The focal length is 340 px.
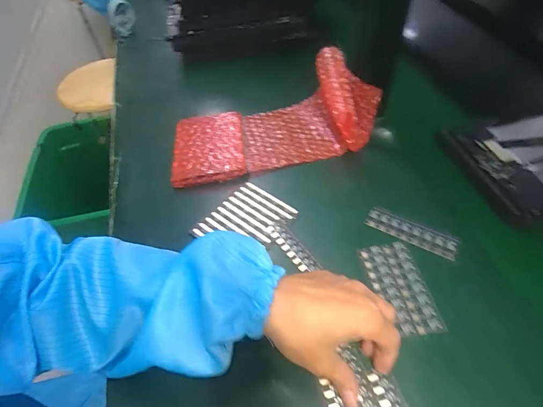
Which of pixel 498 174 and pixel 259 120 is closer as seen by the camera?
pixel 498 174

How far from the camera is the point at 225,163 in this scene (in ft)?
1.408

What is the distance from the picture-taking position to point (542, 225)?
36.0 centimetres

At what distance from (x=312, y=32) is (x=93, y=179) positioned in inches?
24.30

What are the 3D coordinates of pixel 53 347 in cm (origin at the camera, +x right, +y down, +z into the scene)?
(-17.0, 11.2, 26.2)

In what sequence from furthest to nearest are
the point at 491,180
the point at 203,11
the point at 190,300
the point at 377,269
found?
the point at 203,11
the point at 491,180
the point at 377,269
the point at 190,300

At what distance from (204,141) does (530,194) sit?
1.289ft

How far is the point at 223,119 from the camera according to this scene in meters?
0.484

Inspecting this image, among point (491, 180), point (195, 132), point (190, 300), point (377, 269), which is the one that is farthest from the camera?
point (195, 132)

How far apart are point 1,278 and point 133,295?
0.097 m

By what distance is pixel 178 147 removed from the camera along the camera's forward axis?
1.512ft

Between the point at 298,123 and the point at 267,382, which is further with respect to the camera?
the point at 298,123

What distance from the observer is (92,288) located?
10.71 inches

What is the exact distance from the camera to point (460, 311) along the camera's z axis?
1.043 feet

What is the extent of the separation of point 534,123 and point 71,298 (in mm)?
569

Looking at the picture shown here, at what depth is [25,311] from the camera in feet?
0.834

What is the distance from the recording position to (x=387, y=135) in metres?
0.452

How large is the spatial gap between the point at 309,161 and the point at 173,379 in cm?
29.4

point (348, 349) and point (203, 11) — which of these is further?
point (203, 11)

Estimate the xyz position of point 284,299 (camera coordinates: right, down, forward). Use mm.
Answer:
(10, 70, 245)

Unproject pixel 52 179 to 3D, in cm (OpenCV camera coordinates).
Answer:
(-52.8, -5.8, 81.1)

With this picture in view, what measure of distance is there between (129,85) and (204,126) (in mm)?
255

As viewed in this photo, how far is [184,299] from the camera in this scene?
244 mm
